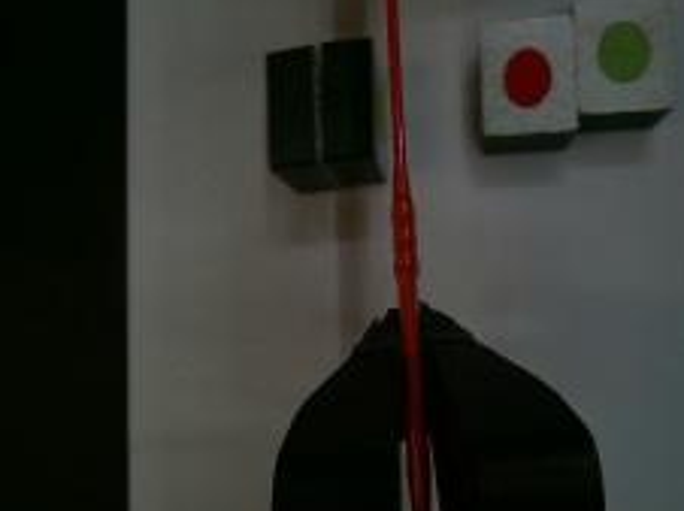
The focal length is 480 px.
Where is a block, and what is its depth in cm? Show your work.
Pixel: (528, 74)
Edge pixels: (482, 84), (573, 84)
Span in pixels = 573 - 482 = 91 px
Real span ≈ 3.7 cm
Depth = focal length × real span / span in pixels = 480 × 3.7 / 91 = 19.5 cm
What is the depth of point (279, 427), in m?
0.219
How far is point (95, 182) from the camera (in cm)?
24.5
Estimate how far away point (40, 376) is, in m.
0.239
